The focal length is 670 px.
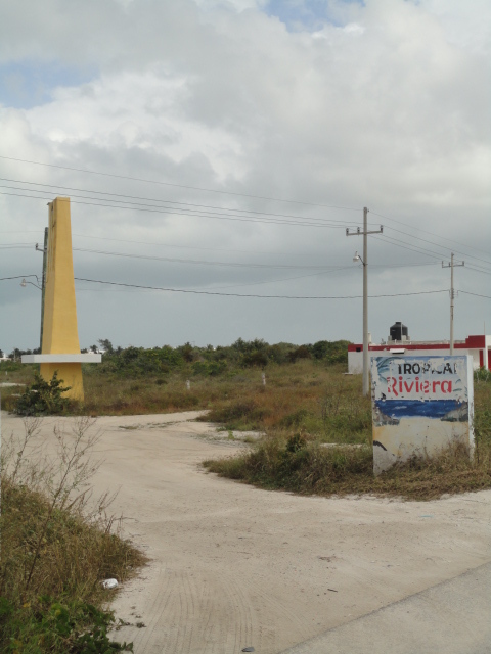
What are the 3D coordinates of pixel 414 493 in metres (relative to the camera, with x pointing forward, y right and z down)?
(9.45, 2.39, 2.35)

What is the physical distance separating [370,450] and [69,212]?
21666mm

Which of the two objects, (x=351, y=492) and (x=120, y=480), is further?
(x=120, y=480)

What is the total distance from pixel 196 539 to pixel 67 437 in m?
12.5

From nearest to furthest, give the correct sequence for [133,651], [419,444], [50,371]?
1. [133,651]
2. [419,444]
3. [50,371]

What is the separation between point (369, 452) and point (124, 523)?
14.6ft

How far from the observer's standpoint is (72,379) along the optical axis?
98.0ft

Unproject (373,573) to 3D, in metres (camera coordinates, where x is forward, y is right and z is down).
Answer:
(6.16, 1.18, 2.27)

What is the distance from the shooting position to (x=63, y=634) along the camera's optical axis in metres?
4.33

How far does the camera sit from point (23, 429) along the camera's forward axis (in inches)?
808

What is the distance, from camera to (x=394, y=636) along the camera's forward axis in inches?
186

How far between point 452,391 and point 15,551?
735 centimetres

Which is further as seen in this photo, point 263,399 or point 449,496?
point 263,399

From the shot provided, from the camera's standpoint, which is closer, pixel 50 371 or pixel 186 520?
pixel 186 520

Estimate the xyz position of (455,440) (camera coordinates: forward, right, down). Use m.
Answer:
(10.31, 3.24, 1.76)

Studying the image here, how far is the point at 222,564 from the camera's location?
21.7 feet

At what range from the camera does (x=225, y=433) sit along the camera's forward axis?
2036 centimetres

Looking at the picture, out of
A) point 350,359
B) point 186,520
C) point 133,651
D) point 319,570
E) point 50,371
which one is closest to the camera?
point 133,651

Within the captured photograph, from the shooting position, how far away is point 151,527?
27.4 feet

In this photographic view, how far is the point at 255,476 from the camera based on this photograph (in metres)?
11.7

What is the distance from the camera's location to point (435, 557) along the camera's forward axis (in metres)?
6.62

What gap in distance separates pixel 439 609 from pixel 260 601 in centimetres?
142

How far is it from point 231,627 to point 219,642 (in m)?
0.27
